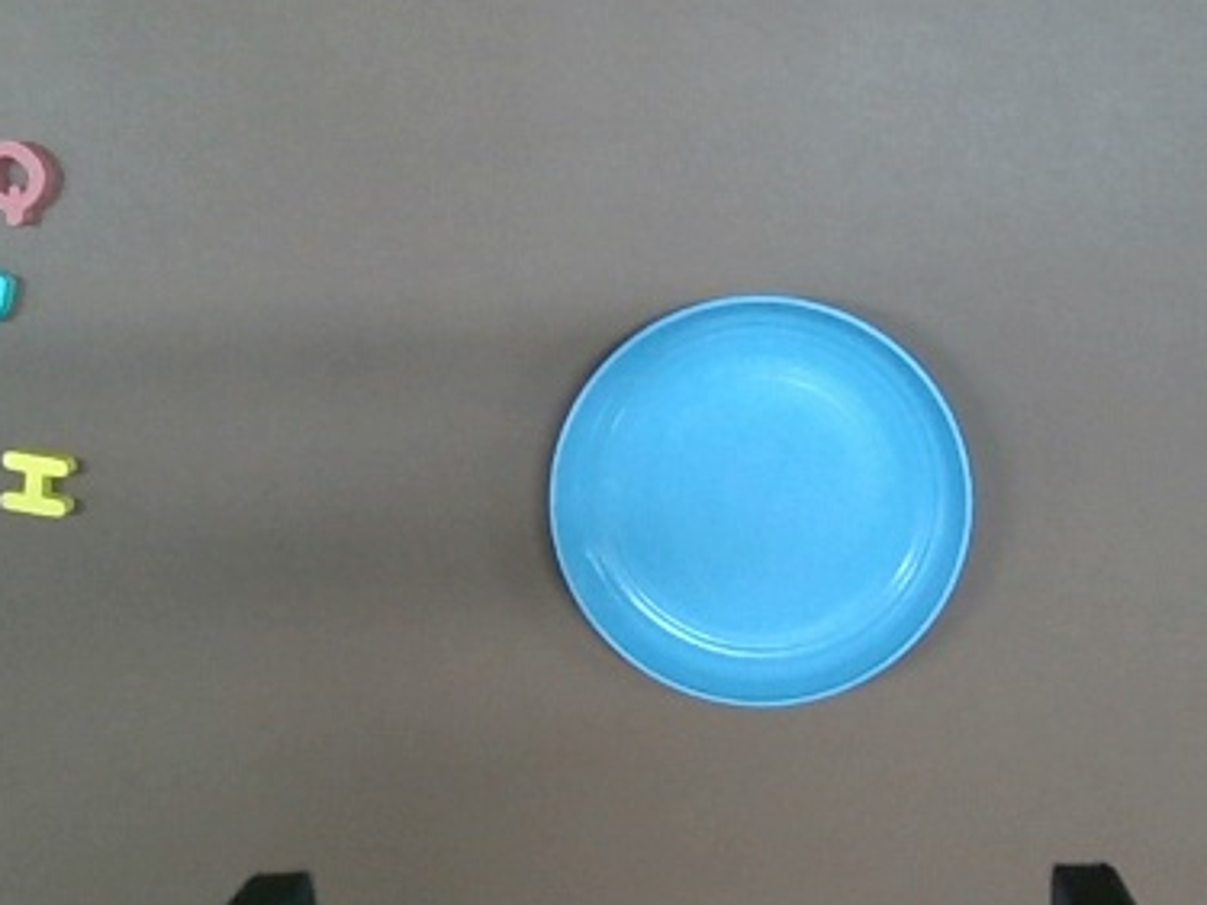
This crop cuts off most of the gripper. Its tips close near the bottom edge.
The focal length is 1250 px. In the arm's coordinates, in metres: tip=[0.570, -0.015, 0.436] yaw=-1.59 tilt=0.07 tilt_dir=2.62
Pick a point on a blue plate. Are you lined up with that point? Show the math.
Blue plate: pixel (757, 491)
Where the gripper would land: (766, 399)
Gap right in the image ≈ -0.005 m
Gap up in the image ≈ -0.044 m
Image right, in the arm's axes = (cos(yaw), sin(yaw)) = (cos(-1.59), sin(-1.59)) = (-0.019, -1.000)
Image up, in the arm's axes = (-sin(yaw), cos(yaw)) = (1.000, -0.019)
Move = gap right * image right + gap up * image up = -0.005 * (-0.019, -1.000) + (-0.044) * (1.000, -0.019) = (-0.044, 0.006) m
Target = tip + move = (0.570, -0.015) + (-0.044, 0.006) = (0.526, -0.009) m
Distance to move = sqrt((-0.044)^2 + 0.006^2) = 0.044 m
Lined up (within 0.02 m)? 0.044 >= 0.02, so no
